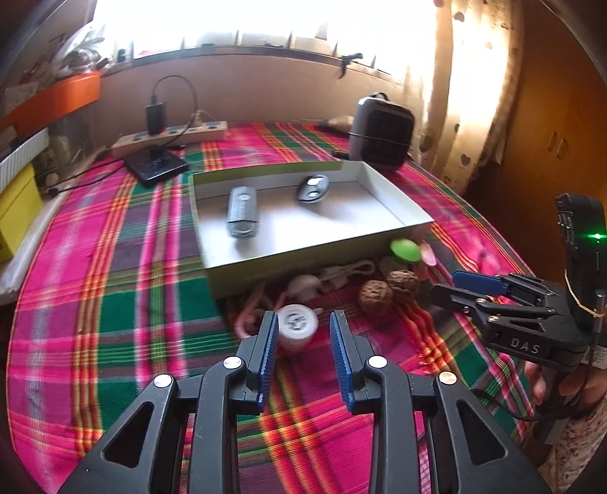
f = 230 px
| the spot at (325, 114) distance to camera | 0.610 metres |
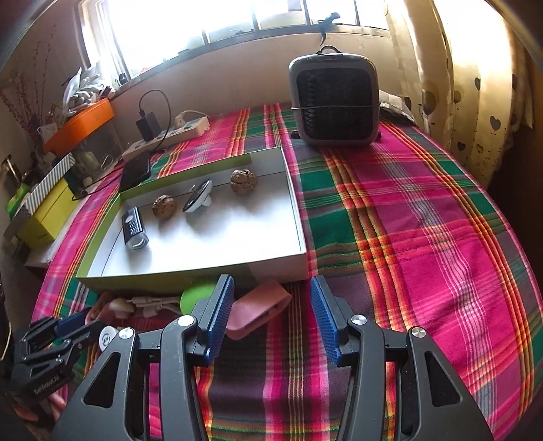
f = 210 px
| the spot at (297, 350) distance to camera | 0.120 metres |
